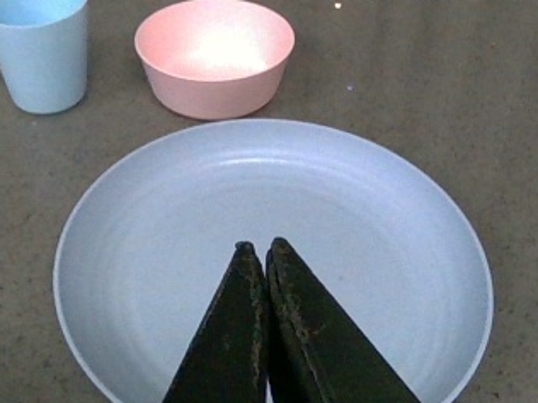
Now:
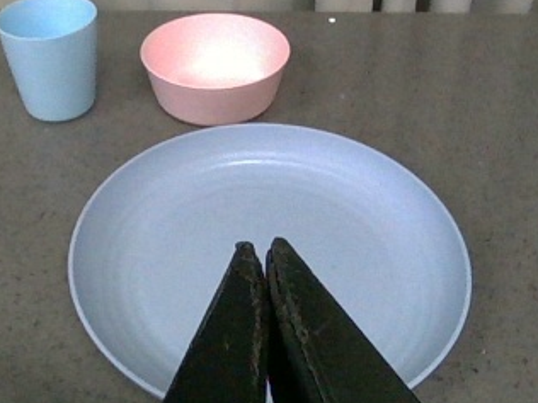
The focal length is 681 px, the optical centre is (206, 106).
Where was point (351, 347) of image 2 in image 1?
on the gripper
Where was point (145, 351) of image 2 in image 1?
[136, 371]
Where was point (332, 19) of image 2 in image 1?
[338, 5]
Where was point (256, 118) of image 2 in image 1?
[257, 112]
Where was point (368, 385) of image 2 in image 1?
on the gripper
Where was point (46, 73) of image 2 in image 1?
[34, 63]
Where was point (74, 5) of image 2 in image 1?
out of view
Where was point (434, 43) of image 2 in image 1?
[446, 31]
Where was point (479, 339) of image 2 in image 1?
[499, 359]
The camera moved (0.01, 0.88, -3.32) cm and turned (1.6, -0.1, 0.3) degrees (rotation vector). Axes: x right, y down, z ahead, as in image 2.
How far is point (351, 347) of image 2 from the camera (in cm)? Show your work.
In image 1: it moves with the camera, so can't triangulate
Depth ≈ 7.5 cm
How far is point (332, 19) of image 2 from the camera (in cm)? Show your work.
In image 1: (338, 5)
Lens distortion: small
Corrected for the turn = (338, 5) rotated by (-1.6, 0.1, -0.3) degrees = (338, 24)
Parallax in x = 338 − 332 = 6 px, too small to triangulate
Depth ≈ 69.0 cm
